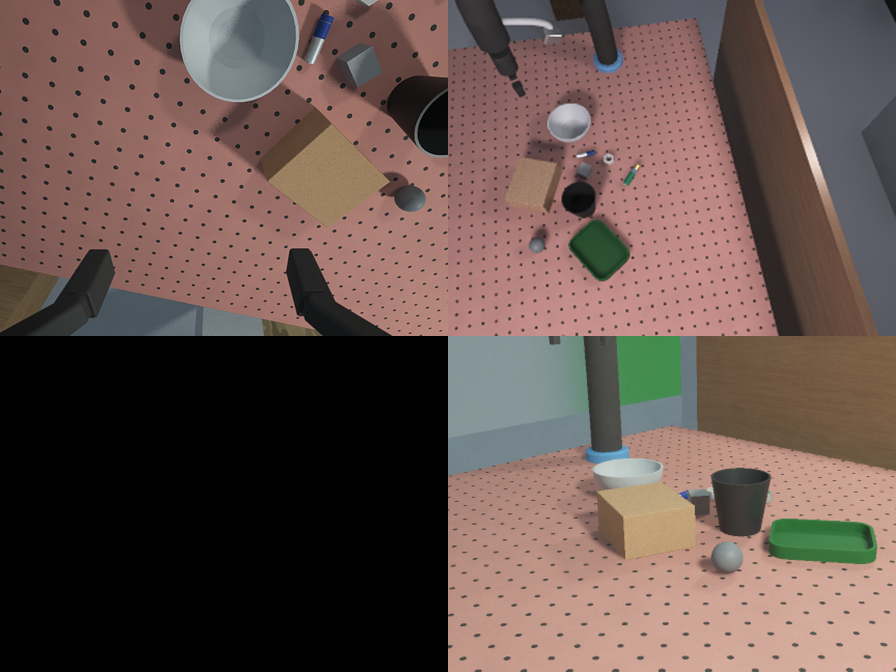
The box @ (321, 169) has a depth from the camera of 13.3 inches.
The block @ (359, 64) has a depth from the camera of 11.9 inches.
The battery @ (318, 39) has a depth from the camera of 12.0 inches.
